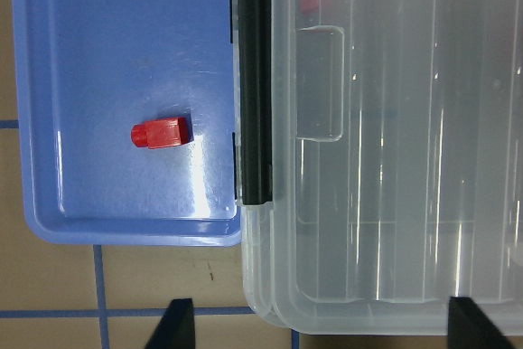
What distance is the small red block at pixel [165, 132] from the robot's fingertips? Use inches.
Answer: roughly 13.5 in
